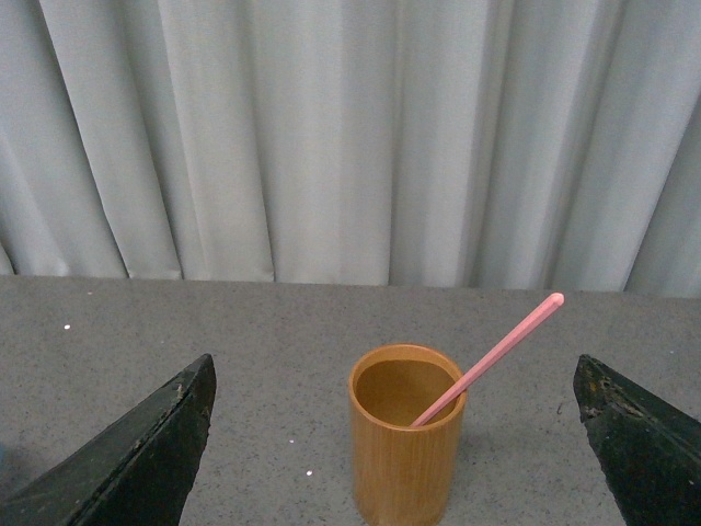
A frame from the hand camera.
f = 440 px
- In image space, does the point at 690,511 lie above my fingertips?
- no
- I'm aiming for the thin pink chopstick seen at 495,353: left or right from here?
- right
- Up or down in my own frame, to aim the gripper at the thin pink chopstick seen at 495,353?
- down
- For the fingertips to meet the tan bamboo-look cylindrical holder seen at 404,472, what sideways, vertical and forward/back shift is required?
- 2.8 centimeters right; 19.8 centimeters down; 11.0 centimeters forward
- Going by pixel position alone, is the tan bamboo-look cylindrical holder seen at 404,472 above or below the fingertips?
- below
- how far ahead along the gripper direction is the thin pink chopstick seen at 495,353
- approx. 12.8 centimeters
